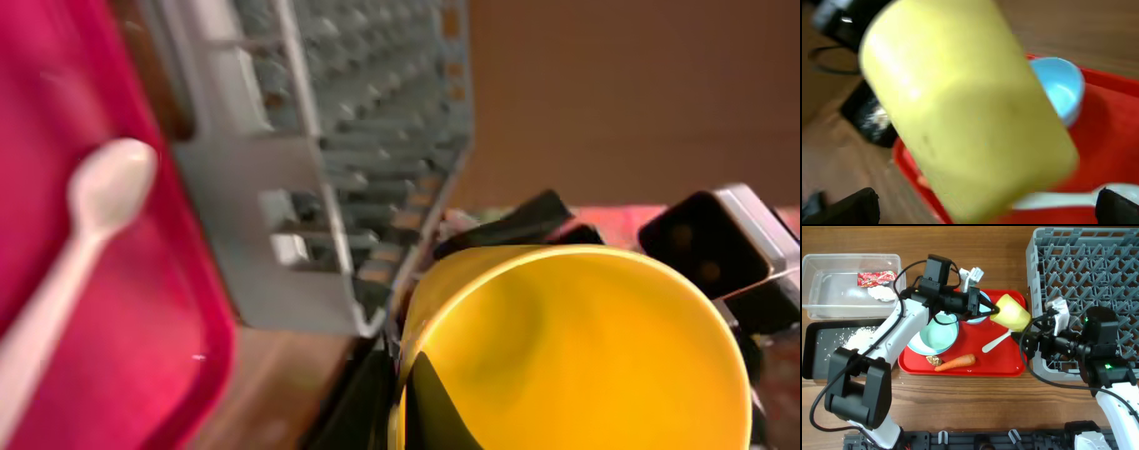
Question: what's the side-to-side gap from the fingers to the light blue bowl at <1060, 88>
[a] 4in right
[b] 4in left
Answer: a

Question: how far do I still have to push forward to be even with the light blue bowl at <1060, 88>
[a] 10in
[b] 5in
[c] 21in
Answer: a

